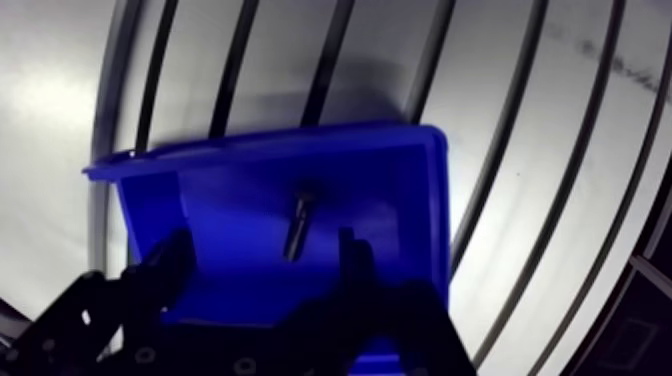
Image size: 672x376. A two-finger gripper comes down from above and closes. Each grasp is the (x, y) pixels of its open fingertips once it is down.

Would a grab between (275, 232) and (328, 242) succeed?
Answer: Yes

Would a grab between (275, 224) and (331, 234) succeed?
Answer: Yes

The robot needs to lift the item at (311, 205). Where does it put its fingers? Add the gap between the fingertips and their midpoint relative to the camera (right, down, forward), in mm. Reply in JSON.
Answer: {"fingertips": [[271, 217], [336, 231]], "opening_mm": 37, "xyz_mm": [-16, 14, 213]}

